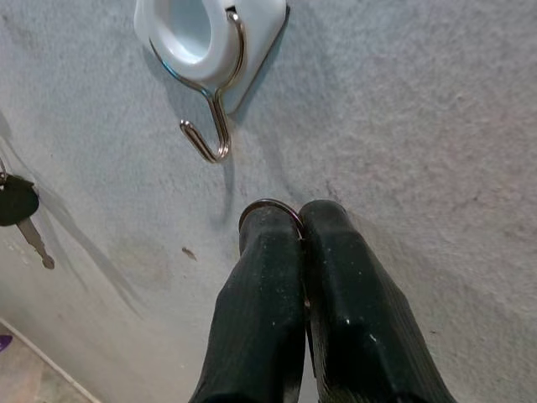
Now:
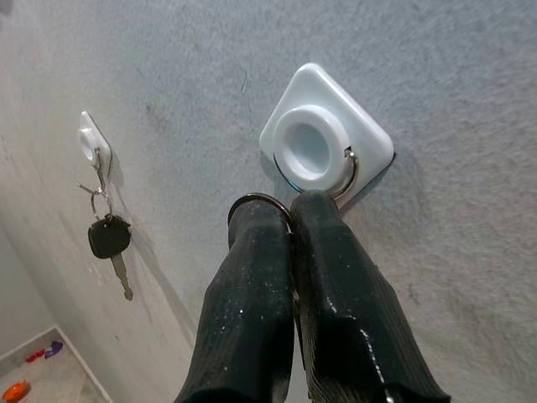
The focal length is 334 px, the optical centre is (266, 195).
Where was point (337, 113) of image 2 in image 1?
out of view
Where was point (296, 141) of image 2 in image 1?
[172, 15]
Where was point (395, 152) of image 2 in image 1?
[288, 5]
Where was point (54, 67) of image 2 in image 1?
out of view
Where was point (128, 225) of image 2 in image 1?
[31, 184]
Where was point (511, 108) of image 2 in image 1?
out of view
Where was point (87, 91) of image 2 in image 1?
out of view
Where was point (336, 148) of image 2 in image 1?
[216, 11]
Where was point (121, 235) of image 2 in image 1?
[25, 197]
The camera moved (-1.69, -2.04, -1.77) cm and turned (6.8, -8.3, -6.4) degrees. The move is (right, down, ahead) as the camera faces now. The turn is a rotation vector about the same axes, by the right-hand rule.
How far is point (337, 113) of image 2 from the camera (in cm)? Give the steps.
Same point in image 1: out of view, so can't triangulate
Estimated depth ≈ 10.0 cm
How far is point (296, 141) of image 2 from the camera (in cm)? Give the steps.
Same point in image 1: (172, 15)
Lens distortion: small
With the camera's turn undone = (172, 15) rotated by (-6.8, 8.3, 6.4) degrees = (243, 61)
Parallax in y = 61 - 141 = -80 px
Pixels from centre = 61 - 195 = -134 px
Depth = (focal length × move down - pixels from centre × move ahead) / parallax = (334 × (-2.04) - (-134) × (-1.77)) / (-80) = (-681.36 - 237.18) / (-80) = -918.54 / (-80) = 11.5 cm
